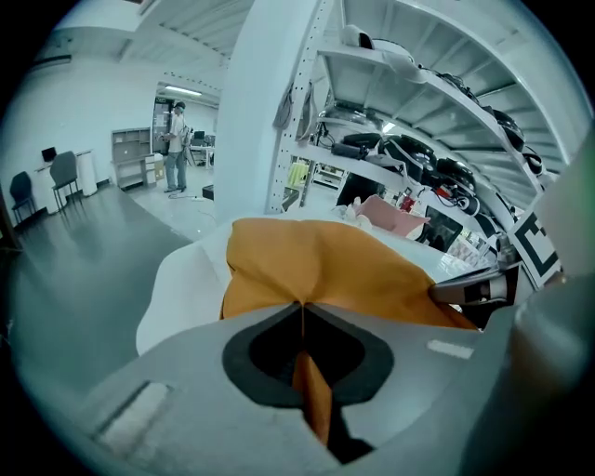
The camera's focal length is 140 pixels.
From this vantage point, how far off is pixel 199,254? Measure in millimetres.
369 mm
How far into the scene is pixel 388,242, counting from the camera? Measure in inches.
34.9 in
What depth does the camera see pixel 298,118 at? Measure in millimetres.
419 mm
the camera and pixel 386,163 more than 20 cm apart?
yes
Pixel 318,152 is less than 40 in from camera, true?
yes
